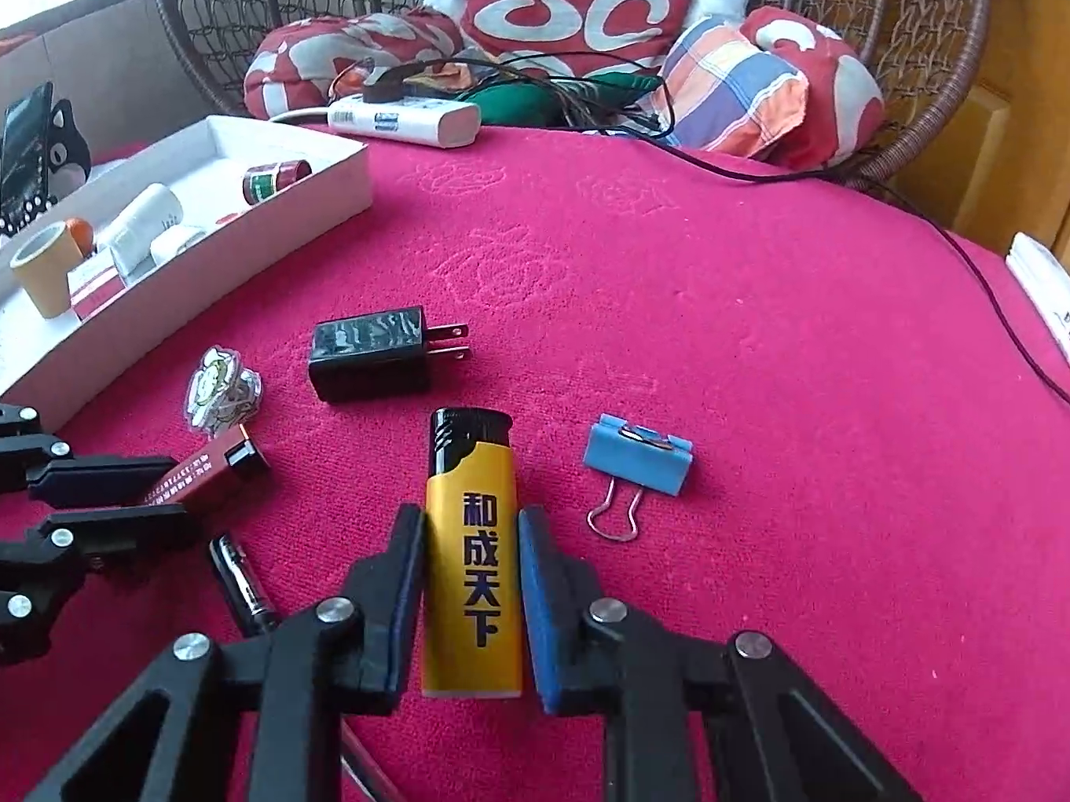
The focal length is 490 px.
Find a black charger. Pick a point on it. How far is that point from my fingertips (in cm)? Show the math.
Where the fingertips would meet: at (473, 525), depth ≈ 12.9 cm
Black charger: at (369, 351), depth ≈ 16.6 cm
Ahead = object depth - fingertip depth = 16.6 - 12.9 = 3.7 cm
Right of the fingertips ≈ -3.6 cm
Down from the fingertips ≈ -5.1 cm
Total distance = sqrt(ahead^2 + right^2 + down^2) = sqrt(3.7^2 + (-3.6)^2 + (-5.1)^2) = 7.3 cm
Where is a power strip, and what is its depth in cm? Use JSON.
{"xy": [404, 119], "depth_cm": 32.6}
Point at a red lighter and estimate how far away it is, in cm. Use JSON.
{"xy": [217, 466], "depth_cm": 14.4}
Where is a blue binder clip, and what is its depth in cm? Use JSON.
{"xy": [635, 462], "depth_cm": 14.1}
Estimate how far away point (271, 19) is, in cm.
51.5
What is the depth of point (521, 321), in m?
0.20
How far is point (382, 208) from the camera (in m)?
0.28
